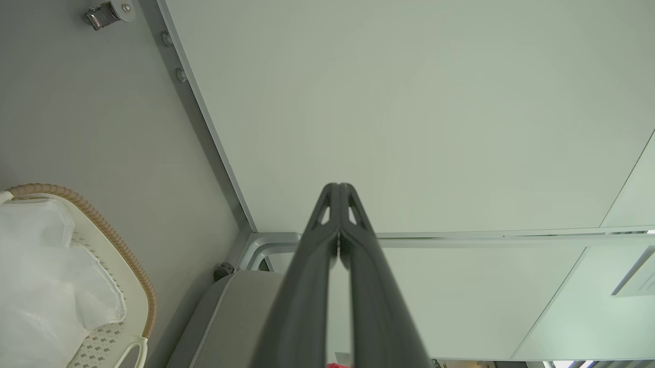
Looking at this photo, what's the depth of pixel (384, 36)?
Answer:
~52.6 centimeters
Looking at this photo, what's the depth of pixel (497, 101)?
Answer:
~57.3 centimeters
Looking at this photo, what's the depth of pixel (524, 326)?
Answer:
~114.2 centimeters
Looking at this photo, what's the depth of pixel (414, 42)?
Answer:
~52.4 centimeters
Looking at this photo, what's the depth of pixel (142, 95)?
Answer:
~57.6 centimeters
Looking at this photo, what's the depth of pixel (91, 220)?
Answer:
~33.3 centimeters
Tell me the distance from the viewpoint to pixel (273, 176).
Answer:
~79.3 centimeters
Find the distance between pixel (414, 42) and pixel (524, 326).
Answer:
~134.3 centimeters
